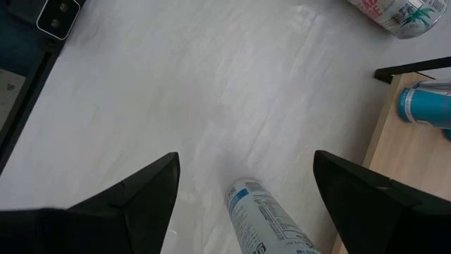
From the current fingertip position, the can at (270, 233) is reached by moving 2.8 centimeters right, 9.3 centimeters down and 5.0 centimeters forward.
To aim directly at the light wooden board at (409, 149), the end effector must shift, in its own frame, down.
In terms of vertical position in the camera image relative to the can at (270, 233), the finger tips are further up.
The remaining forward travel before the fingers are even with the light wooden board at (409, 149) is 16.2 centimeters.
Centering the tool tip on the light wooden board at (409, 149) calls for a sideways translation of 22.3 centimeters right.
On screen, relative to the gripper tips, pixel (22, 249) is lower.
